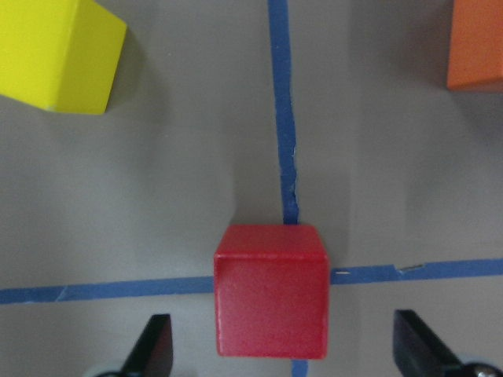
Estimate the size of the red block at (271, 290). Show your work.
Actual span ~ 6.3 cm
Endpoints: (271, 225), (271, 356)
Span in pixels = 356 - 225 = 131 px
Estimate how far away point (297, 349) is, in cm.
16.2
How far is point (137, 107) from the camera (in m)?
0.195
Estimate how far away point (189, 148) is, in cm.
19.7
